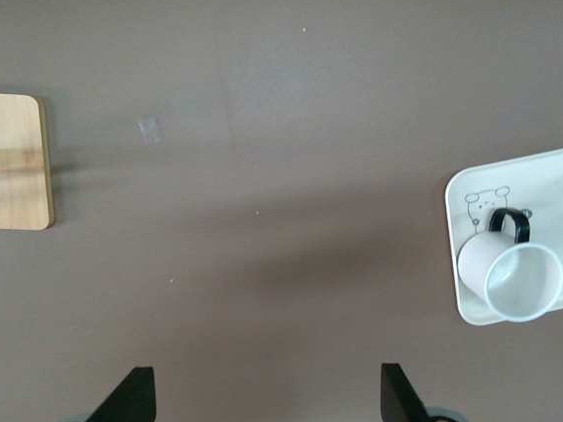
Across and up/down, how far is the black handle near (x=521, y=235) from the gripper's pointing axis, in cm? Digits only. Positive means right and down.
27.0, -3.1

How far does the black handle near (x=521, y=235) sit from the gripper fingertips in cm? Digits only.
38.8

